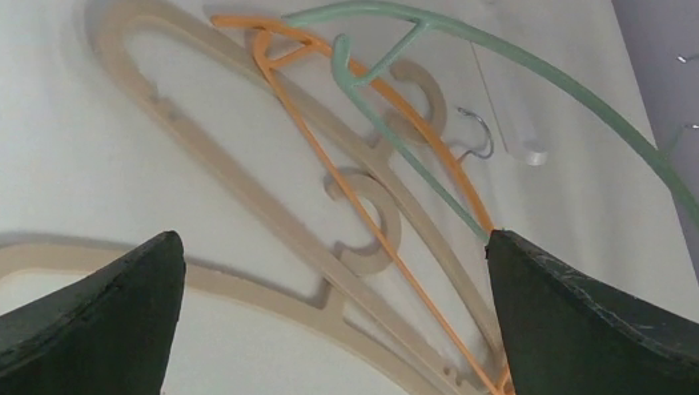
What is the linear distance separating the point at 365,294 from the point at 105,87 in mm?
230

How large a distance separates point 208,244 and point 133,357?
26.1cm

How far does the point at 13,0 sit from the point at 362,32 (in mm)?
271

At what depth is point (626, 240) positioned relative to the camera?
26.67 inches

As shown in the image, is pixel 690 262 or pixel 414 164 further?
pixel 690 262

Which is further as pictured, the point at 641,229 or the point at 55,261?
the point at 641,229

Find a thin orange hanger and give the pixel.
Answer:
(352,198)

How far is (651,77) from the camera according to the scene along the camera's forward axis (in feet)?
2.702

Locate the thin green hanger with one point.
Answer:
(586, 100)

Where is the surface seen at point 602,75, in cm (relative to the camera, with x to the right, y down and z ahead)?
(32.8, -15.9, 73.8)

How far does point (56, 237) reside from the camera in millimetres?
317

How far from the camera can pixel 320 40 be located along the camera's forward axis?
0.460m

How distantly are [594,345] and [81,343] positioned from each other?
8.0 cm

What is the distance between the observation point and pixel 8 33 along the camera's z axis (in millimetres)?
325

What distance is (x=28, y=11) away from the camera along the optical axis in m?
0.335

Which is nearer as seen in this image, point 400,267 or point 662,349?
point 662,349

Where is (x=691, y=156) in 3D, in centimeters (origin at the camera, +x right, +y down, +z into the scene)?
(47.6, -5.8, 79.5)

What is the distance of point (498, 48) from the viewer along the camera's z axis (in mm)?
578

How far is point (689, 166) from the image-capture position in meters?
0.799
